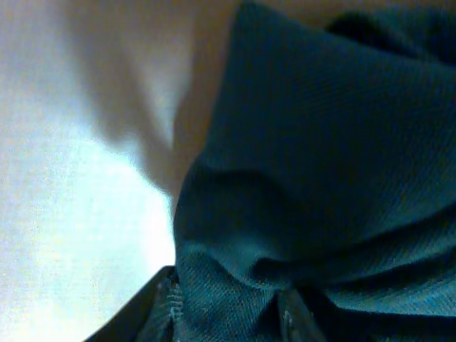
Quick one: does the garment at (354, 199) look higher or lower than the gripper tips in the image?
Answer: In the image, the garment at (354, 199) appears higher than the gripper tips.
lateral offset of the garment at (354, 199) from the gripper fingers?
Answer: It's 0.033 m right.
